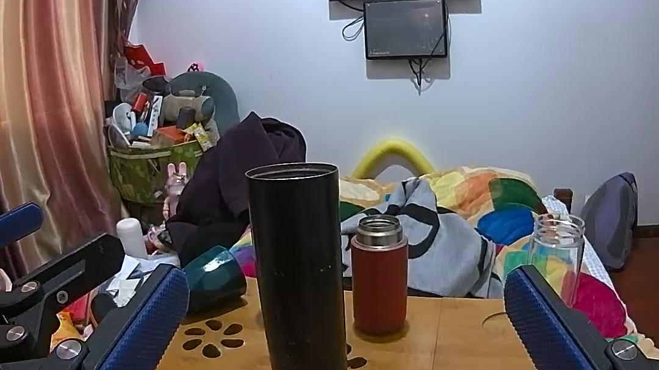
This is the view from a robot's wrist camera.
Input: Hey, which is nearer the camera, the shorter red bottle seen at column 380, row 258 or the black cup seen at column 295, row 222?
Output: The black cup is in front.
Input: Tell me how wide the shorter red bottle seen at column 380, row 258 is. Report lengths in centimeters.
Output: It's about 5.8 cm across.
Input: I want to know how far the shorter red bottle seen at column 380, row 258 is from the black cup seen at column 295, row 222. Report lengths in centimeters.
Output: Close to 16.4 cm.
